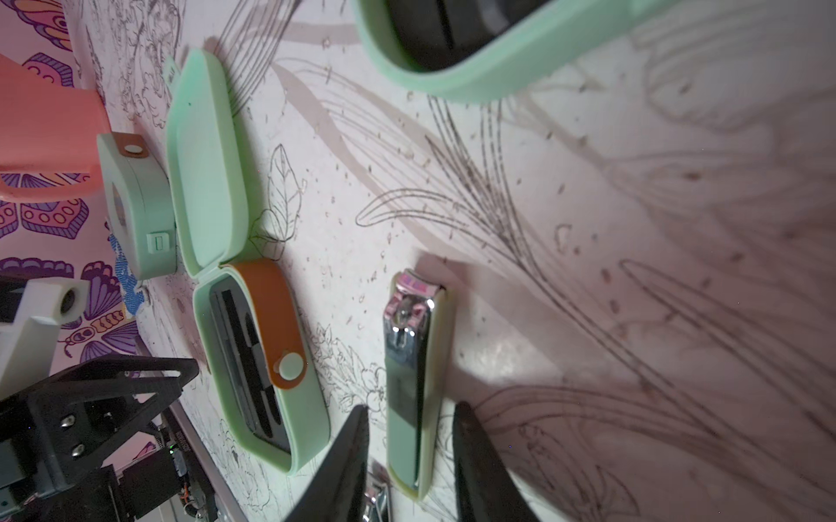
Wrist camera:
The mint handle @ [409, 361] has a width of 19 mm.
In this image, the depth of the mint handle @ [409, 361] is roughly 88 mm.
